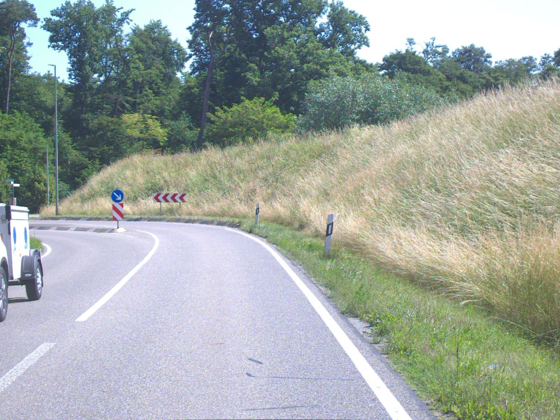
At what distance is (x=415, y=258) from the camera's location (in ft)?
69.7

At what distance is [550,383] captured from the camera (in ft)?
27.7

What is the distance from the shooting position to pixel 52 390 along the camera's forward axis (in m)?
9.24

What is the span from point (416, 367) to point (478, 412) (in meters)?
2.17

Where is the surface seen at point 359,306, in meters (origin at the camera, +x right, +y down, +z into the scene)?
(0.97, 1.16, 14.54)

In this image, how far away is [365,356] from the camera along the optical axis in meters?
10.8

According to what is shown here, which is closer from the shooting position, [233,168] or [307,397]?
[307,397]

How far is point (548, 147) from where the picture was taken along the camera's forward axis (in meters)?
25.1

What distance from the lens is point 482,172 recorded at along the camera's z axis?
86.5 feet

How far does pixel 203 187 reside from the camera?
71.6m

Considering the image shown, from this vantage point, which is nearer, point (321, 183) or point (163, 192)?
point (321, 183)

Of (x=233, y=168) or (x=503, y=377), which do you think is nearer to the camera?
(x=503, y=377)

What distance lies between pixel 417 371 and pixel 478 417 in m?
2.14

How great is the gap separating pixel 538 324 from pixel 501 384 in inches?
209

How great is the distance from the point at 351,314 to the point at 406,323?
192 cm

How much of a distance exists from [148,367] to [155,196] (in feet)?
219

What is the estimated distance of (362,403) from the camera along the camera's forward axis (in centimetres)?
850

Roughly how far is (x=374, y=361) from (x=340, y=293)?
639 cm

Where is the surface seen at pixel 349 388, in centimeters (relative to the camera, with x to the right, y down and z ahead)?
(53, 136, 919)

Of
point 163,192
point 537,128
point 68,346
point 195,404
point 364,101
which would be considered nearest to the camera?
point 195,404

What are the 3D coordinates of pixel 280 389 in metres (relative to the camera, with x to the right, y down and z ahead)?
(0.00, 1.34, 9.06)

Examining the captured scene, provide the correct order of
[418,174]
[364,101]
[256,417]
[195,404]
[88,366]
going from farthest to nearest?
[364,101] → [418,174] → [88,366] → [195,404] → [256,417]

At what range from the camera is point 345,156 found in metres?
59.3
